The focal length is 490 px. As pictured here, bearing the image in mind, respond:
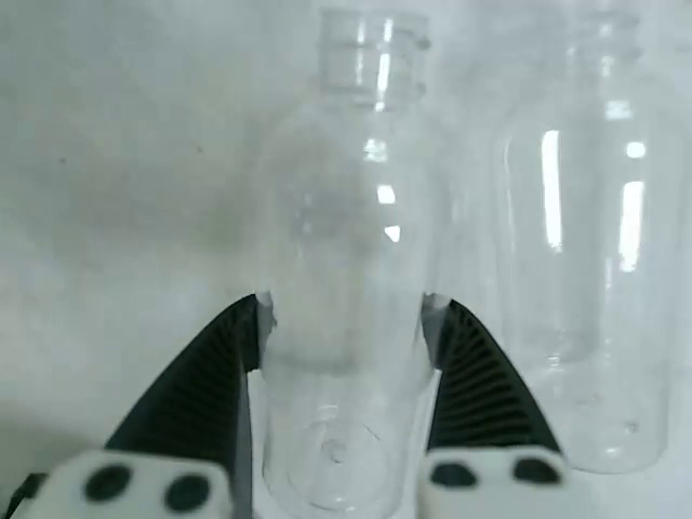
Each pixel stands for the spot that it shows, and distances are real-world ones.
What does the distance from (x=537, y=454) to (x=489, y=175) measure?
7.6 cm

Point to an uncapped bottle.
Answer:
[344,216]

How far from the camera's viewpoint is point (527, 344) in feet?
0.495

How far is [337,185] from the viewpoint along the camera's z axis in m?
0.130

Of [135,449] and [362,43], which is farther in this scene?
[362,43]

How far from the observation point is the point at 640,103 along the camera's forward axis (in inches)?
4.87

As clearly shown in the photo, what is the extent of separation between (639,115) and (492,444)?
9.3 cm

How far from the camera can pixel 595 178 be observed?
131 millimetres

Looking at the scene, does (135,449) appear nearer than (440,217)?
Yes

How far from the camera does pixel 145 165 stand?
128mm

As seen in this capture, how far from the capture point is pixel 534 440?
85 millimetres

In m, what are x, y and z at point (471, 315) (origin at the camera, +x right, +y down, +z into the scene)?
(0.029, 0.014, 0.124)

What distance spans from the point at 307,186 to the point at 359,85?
1.14 inches

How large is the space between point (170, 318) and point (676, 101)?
150mm

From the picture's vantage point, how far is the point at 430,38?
0.387 feet

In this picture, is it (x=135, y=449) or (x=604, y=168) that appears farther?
(x=604, y=168)

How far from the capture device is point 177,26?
4.51 inches

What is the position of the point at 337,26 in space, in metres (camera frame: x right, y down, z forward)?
(-0.004, -0.055, 0.116)
